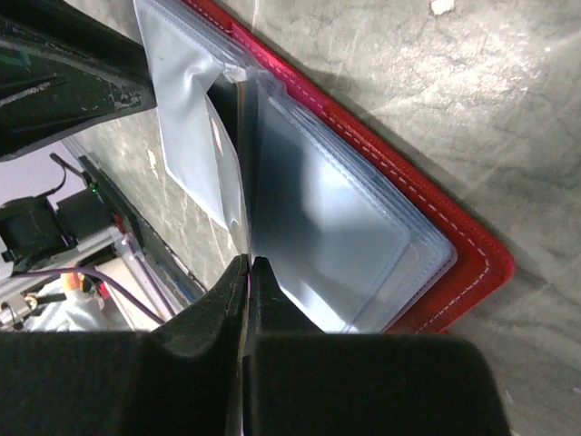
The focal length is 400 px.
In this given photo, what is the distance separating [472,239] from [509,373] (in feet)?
0.138

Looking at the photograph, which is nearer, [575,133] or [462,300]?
[575,133]

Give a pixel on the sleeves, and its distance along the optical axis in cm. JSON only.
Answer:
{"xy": [329, 226], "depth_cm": 11.8}

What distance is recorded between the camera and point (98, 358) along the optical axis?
0.101ft

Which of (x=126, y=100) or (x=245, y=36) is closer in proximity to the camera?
(x=245, y=36)

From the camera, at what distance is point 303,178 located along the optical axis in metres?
0.116

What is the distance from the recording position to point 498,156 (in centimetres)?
7.7

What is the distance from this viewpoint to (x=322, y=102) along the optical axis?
104 mm

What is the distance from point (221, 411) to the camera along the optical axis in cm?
6.1

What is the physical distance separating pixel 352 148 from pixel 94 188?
50.4 cm

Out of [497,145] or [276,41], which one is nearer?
[497,145]

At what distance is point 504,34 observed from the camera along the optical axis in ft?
0.217

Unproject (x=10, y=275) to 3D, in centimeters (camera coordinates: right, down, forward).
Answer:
(-33.7, 6.9, 45.0)

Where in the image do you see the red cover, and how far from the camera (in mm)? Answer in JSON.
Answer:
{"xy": [464, 245], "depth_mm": 90}

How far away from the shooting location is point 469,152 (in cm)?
8.2

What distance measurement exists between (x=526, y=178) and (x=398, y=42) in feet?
0.120

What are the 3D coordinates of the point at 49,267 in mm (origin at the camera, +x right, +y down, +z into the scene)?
(-337, 69, 528)

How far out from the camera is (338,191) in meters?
0.106
